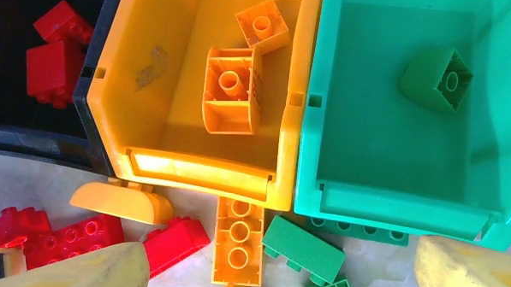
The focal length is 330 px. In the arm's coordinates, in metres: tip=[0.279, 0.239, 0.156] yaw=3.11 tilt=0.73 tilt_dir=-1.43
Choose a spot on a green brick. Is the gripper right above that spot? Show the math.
Green brick: pixel (307, 252)
Where the gripper would land: (309, 237)
Offset right in the picture ~ -0.002 m
Offset up in the picture ~ -0.009 m
Picture right, in the arm's axes = (cos(yaw), sin(yaw)) = (cos(3.11), sin(3.11)) = (-1.000, 0.032)
Picture up, in the arm's axes = (-sin(yaw), cos(yaw)) = (-0.032, -1.000)
Move = offset right * picture right + offset up * picture up = -0.002 * (-1.000, 0.032) + (-0.009) * (-0.032, -1.000) = (0.002, 0.009) m
Target = tip + move = (0.279, 0.239) + (0.002, 0.009) = (0.281, 0.248) m
Distance to move = sqrt(0.002**2 + 0.009**2) = 0.009 m
Lined up (within 0.02 m)? 0.009 < 0.02, so yes
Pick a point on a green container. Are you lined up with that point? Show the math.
Green container: pixel (389, 162)
Where the gripper would land: (309, 237)
Offset right in the picture ~ 0.056 m
Offset up in the picture ~ 0.047 m
Picture right, in the arm's axes = (cos(yaw), sin(yaw)) = (cos(3.11), sin(3.11)) = (-1.000, 0.032)
Picture up, in the arm's axes = (-sin(yaw), cos(yaw)) = (-0.032, -1.000)
Move = offset right * picture right + offset up * picture up = 0.056 * (-1.000, 0.032) + 0.047 * (-0.032, -1.000) = (-0.058, -0.045) m
Target = tip + move = (0.279, 0.239) + (-0.058, -0.045) = (0.221, 0.194) m
Distance to move = sqrt((-0.058)**2 + (-0.045)**2) = 0.073 m
Lined up (within 0.02 m)? 0.073 >= 0.02, so no
